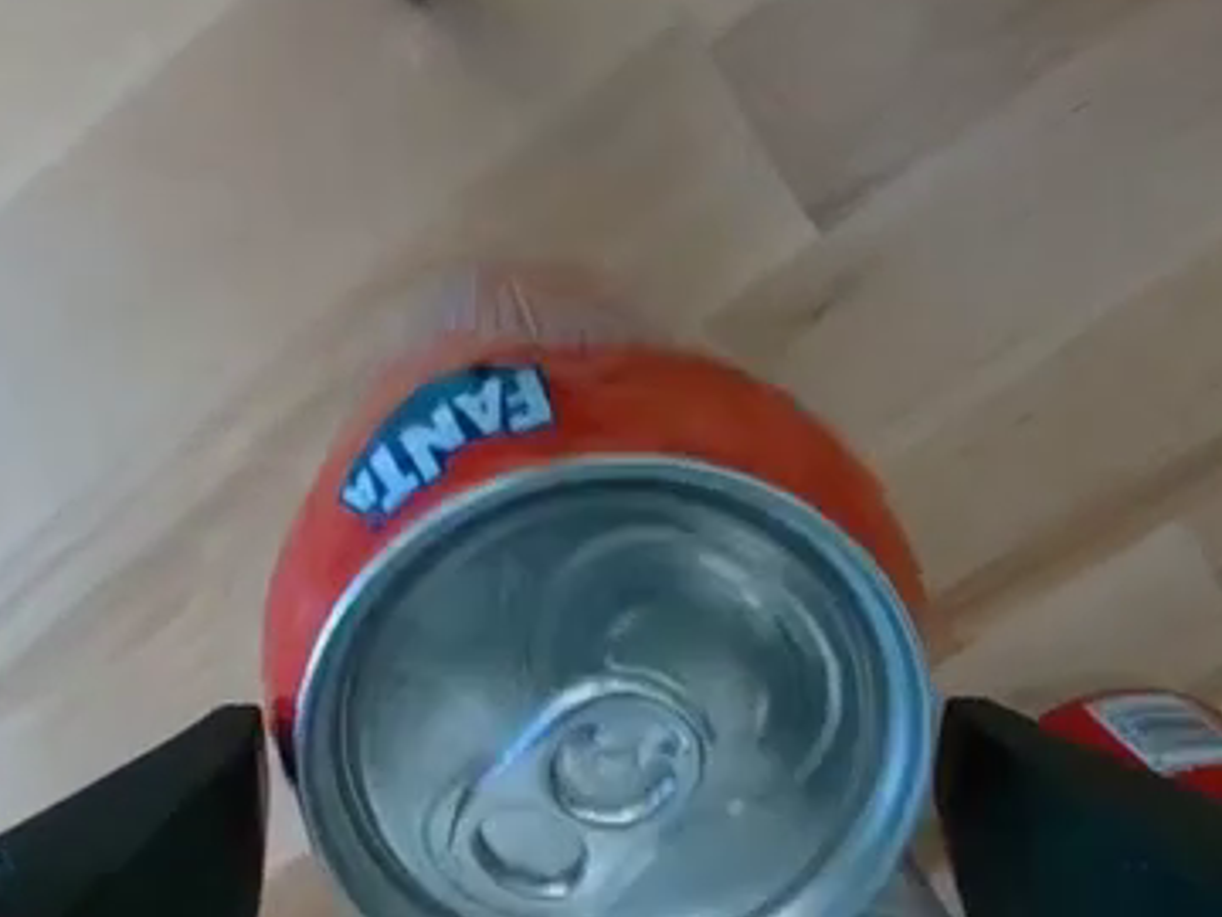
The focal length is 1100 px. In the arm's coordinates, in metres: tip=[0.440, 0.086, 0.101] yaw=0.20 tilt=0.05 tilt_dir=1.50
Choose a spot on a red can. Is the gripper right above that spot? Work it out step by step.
Red can: at (1155, 728)
Going straight down, the gripper lands at: (606, 760)
Error right in the image ≈ 0.116 m
Error up in the image ≈ -0.041 m, after correcting for the viewing angle (in raw pixels, the point is above the landing spot)
Image right, in the arm's axes = (cos(yaw), sin(yaw)) = (cos(0.20), sin(0.20)) = (0.980, 0.199)
Image up, in the arm's axes = (-sin(yaw), cos(yaw)) = (-0.199, 0.980)
Move = error right · image right + error up · image up = 0.116 · (0.980, 0.199) + (-0.041) · (-0.199, 0.980) = (0.122, -0.017) m
Target = tip + move = (0.440, 0.086) + (0.122, -0.017) = (0.562, 0.069) m
Distance to move = √(0.122² + (-0.017)²) = 0.123 m
Lined up (within 0.02 m)? 0.123 ≥ 0.02, so no
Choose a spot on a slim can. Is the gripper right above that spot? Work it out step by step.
Slim can: at (599, 684)
Going straight down, the gripper lands at: (606, 760)
Error right in the image ≈ -0.002 m
Error up in the image ≈ 0.014 m
Image right, in the arm's axes = (cos(yaw), sin(yaw)) = (cos(0.20), sin(0.20)) = (0.980, 0.199)
Image up, in the arm's axes = (-sin(yaw), cos(yaw)) = (-0.199, 0.980)
Move = error right · image right + error up · image up = -0.002 · (0.980, 0.199) + 0.014 · (-0.199, 0.980) = (-0.005, 0.013) m
Target = tip + move = (0.440, 0.086) + (-0.005, 0.013) = (0.435, 0.099) m
Distance to move = √((-0.005)² + 0.013²) = 0.014 m
Lined up (within 0.02 m)? 0.014 < 0.02, so yes
